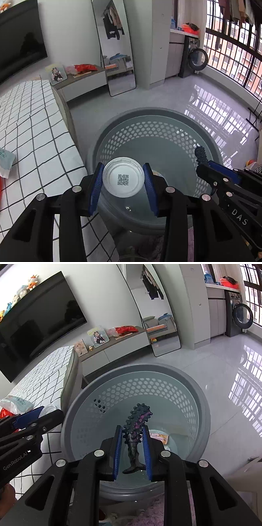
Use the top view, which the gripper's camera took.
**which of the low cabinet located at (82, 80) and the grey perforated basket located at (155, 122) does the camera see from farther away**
the low cabinet

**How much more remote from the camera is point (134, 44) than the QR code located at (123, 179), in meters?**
1.201 m

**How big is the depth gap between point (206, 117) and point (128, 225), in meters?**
1.216 m

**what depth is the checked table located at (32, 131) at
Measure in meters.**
0.205 m

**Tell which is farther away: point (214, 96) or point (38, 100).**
point (214, 96)

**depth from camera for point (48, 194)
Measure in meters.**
0.127 m

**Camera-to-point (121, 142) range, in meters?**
0.315 m

